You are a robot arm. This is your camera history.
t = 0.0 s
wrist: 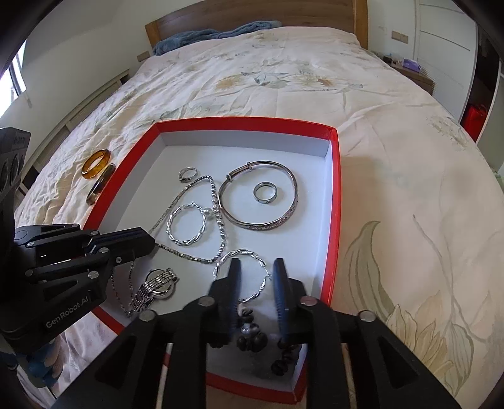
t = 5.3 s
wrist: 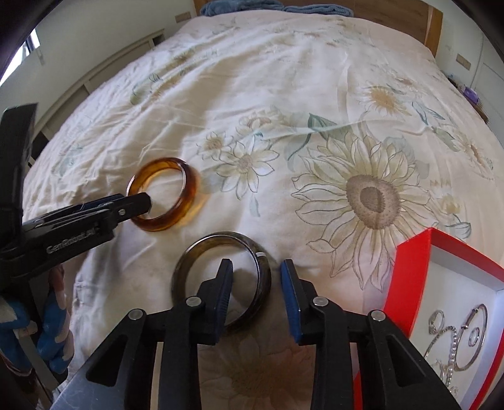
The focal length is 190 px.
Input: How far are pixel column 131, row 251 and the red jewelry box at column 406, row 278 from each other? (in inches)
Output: 8.0 inches.
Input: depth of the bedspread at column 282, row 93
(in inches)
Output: 8.5 inches.
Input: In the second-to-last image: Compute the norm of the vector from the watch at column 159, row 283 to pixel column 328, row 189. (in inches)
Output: 6.1 inches.
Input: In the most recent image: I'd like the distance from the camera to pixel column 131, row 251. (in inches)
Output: 5.6 inches.
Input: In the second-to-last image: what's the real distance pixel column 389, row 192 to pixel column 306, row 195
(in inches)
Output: 3.0 inches.
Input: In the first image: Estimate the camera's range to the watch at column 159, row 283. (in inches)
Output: 5.1 inches.
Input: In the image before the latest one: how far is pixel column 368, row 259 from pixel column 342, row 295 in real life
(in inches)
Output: 1.2 inches.
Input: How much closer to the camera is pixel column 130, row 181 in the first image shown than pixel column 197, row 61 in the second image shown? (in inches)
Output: 6.2 inches.
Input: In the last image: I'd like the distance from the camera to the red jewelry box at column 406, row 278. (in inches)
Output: 3.3 inches.
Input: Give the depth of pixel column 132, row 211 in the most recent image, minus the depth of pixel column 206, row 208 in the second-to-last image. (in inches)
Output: -1.4 inches.
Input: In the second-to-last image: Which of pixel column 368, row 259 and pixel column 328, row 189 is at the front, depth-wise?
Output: Pixel column 368, row 259.
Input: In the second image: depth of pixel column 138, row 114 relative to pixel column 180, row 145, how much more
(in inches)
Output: 2.1 inches.
